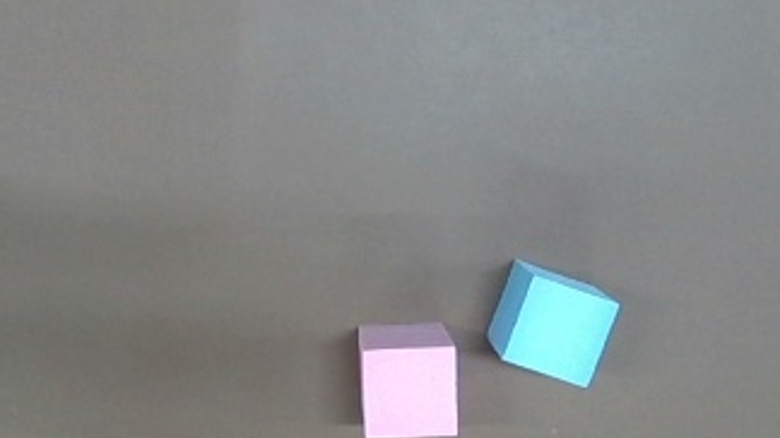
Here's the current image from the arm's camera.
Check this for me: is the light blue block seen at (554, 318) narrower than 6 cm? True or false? false
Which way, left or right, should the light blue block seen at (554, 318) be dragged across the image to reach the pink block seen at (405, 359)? left
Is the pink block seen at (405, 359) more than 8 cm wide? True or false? false
